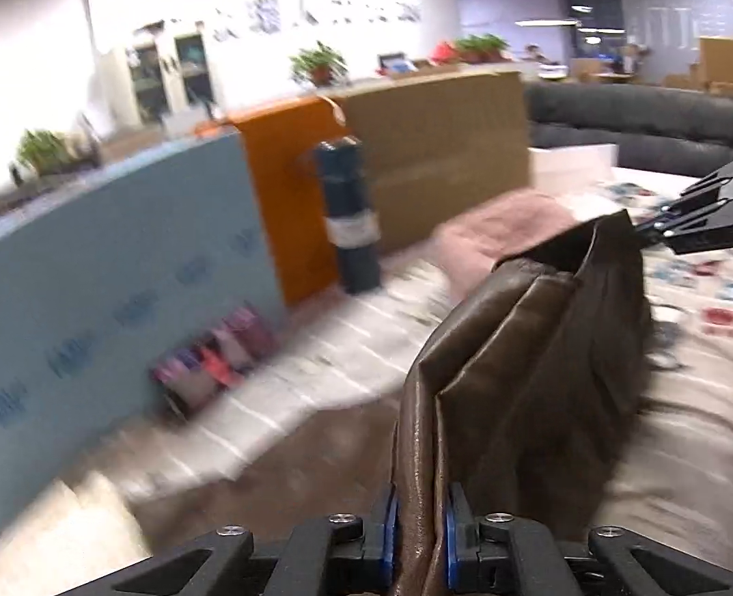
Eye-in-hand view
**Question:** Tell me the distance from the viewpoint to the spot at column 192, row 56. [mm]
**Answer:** 3566 millimetres

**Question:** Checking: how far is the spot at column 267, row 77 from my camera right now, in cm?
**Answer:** 440.6 centimetres

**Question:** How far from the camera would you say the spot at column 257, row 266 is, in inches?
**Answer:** 25.1 inches

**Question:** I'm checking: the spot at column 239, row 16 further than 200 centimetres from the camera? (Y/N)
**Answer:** Y

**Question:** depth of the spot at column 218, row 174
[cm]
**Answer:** 57.3 centimetres

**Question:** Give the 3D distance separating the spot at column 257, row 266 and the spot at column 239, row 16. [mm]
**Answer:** 4404 millimetres

